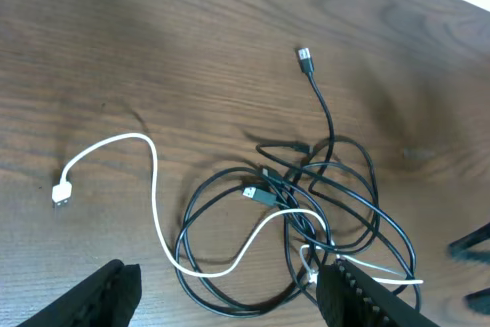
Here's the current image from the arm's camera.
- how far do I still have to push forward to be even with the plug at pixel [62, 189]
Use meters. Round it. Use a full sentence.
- Measured along the approach axis, the fingertips are short of the plug at pixel [62, 189] by 0.17 m.
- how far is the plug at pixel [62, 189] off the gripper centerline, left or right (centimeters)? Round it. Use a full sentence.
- The horizontal offset in the image from the tool tip to the plug at pixel [62, 189] is 14 cm left.
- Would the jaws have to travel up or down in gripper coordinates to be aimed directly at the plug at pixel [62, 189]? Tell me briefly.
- The gripper should go down.
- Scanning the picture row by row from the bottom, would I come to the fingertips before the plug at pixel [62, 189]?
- Yes.
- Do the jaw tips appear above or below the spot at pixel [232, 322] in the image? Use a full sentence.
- In the image, the jaw tips are above the spot at pixel [232, 322].
